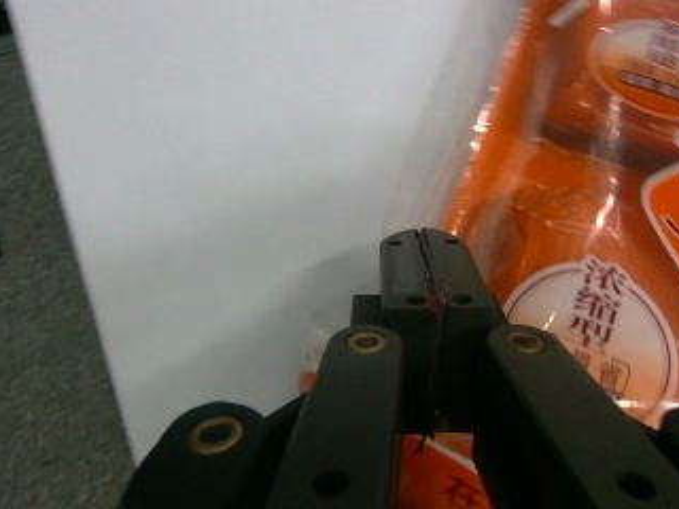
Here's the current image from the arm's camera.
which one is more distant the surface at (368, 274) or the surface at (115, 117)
surface at (115, 117)
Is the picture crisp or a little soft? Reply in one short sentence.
The picture is a little soft and grainy.
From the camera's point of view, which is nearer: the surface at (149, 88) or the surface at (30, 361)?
surface at (149, 88)
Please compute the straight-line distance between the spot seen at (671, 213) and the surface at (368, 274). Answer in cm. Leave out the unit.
7.5
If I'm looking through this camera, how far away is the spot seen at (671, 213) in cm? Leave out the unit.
10.4
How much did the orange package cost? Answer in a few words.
Can't tell from the photo.
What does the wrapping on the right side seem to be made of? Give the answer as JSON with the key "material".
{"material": "plastic"}
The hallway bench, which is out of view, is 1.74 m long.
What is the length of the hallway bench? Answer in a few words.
1.74 m
